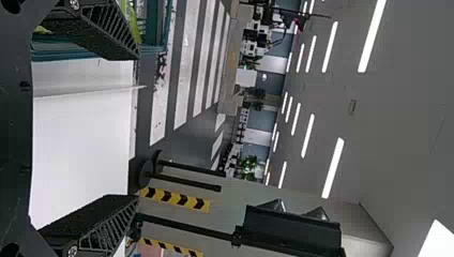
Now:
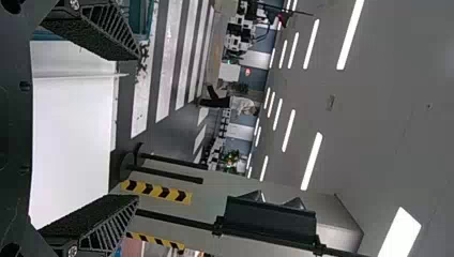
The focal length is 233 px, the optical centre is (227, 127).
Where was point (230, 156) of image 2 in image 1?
[248, 162]
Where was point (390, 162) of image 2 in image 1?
[421, 170]
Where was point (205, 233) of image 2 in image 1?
[224, 244]
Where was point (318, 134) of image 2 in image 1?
[339, 139]
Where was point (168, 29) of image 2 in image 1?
[185, 37]
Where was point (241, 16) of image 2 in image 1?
[257, 22]
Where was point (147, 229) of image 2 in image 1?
[166, 238]
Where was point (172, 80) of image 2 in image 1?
[190, 88]
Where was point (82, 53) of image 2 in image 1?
[100, 67]
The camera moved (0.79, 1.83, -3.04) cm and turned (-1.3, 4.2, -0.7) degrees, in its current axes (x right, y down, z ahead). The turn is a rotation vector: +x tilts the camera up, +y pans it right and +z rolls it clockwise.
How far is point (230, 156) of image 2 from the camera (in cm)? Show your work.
Same point in image 1: (248, 162)
Lens distortion: small
Without the rotation = (248, 162) rotated by (1.3, -4.2, 0.7) degrees = (230, 157)
Disparity in y = 157 − 156 = 1 px, too small to triangulate
Depth ≈ 1186.7 cm
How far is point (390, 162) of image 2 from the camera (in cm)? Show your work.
Same point in image 1: (421, 170)
Lens distortion: small
Without the rotation = (421, 170) rotated by (1.3, -4.2, 0.7) degrees = (393, 164)
Disparity in x = 393 − 390 = 3 px, too small to triangulate
Depth ≈ 229.8 cm
